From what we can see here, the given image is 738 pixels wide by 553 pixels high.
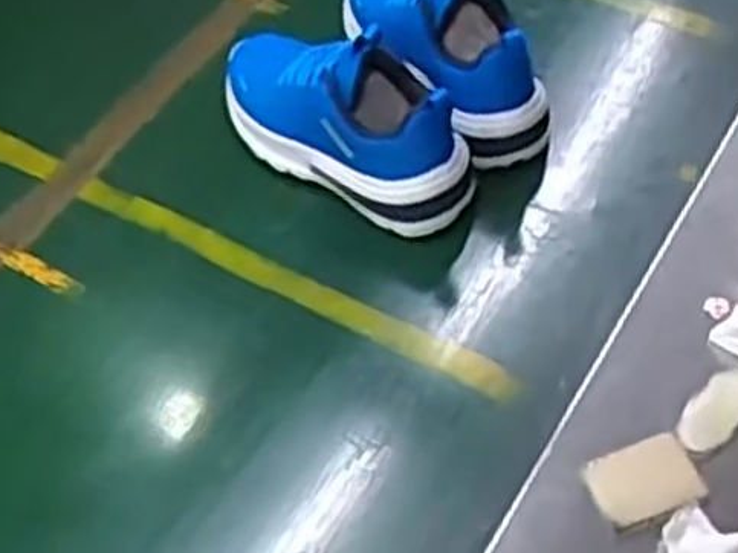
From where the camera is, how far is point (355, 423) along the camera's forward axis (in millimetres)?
654

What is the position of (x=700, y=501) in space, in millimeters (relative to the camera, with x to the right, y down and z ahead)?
(169, 115, 571)

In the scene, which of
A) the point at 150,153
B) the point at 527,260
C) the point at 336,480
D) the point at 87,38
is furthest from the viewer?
the point at 87,38

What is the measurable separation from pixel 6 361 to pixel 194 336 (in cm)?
11.0

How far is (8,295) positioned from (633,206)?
394 millimetres

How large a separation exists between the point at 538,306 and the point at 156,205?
10.03 inches

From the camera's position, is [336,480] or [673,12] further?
[673,12]

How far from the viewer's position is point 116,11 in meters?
0.92

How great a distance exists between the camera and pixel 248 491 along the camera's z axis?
63.6 cm

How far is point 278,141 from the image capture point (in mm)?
757

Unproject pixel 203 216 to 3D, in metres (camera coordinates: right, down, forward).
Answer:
(-0.109, -0.040, 0.781)

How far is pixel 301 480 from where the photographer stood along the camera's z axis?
638mm

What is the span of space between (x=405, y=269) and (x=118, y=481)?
234 millimetres

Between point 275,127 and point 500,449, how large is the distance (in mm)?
262

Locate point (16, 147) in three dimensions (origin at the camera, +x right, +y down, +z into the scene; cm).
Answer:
(-23.5, -8.6, 80.2)

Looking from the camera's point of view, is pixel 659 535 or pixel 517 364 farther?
pixel 517 364

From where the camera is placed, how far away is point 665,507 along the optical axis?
0.57 meters

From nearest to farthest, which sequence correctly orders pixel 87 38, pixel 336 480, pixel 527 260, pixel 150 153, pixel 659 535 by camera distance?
1. pixel 659 535
2. pixel 336 480
3. pixel 527 260
4. pixel 150 153
5. pixel 87 38

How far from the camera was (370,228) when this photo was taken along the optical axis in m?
0.76

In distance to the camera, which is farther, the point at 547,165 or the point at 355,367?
the point at 547,165

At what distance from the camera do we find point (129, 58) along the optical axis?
35.57 inches

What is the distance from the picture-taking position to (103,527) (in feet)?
2.06

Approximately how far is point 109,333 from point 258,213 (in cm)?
13.3
